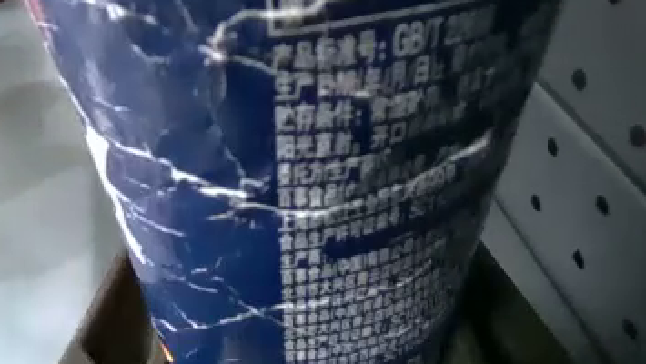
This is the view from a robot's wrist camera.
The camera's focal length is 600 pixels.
Which has the larger distance to the camera, point (597, 101) or point (151, 275)?

point (597, 101)

how much farther is point (617, 228) compared to point (530, 363)
Use inches. Round it. Leave out the unit.

3

Is point (279, 321) located more distant from the camera compared to point (59, 233)?

No.

How far from point (530, 363) is point (597, 101)? Use inches. Round it. Leave out the unit.

4

